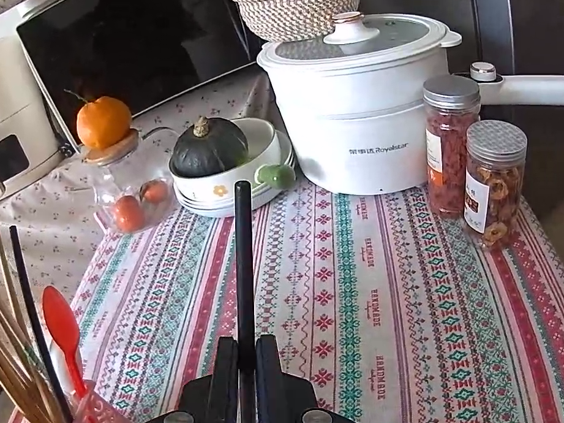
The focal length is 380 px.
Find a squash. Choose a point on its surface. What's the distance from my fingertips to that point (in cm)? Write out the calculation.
Where the fingertips would meet: pixel (251, 355), depth ≈ 12.9 cm
Squash: pixel (210, 147), depth ≈ 45.1 cm
Ahead = object depth − fingertip depth = 45.1 − 12.9 = 32.2 cm
Right of the fingertips ≈ -4.8 cm
Down from the fingertips ≈ -16.4 cm
Total distance = √(ahead² + right² + down²) = √(32.2² + (-4.8)² + (-16.4)²) = 36.5 cm
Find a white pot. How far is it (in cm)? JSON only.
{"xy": [349, 89], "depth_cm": 33.3}
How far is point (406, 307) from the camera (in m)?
0.318
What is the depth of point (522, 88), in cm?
34.1
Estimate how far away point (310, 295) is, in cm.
36.5
